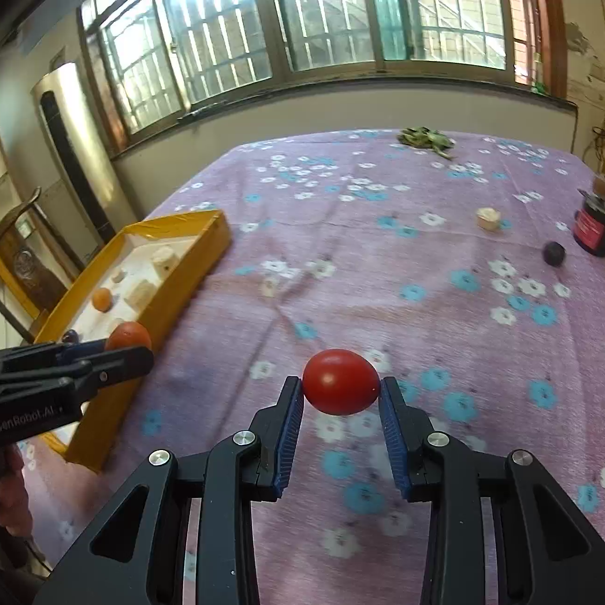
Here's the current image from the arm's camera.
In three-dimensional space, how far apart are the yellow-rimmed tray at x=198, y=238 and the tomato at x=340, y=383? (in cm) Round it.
24 cm
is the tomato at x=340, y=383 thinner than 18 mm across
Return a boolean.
false
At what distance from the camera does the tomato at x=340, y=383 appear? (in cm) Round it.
11 cm
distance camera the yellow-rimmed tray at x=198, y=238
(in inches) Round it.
11 in
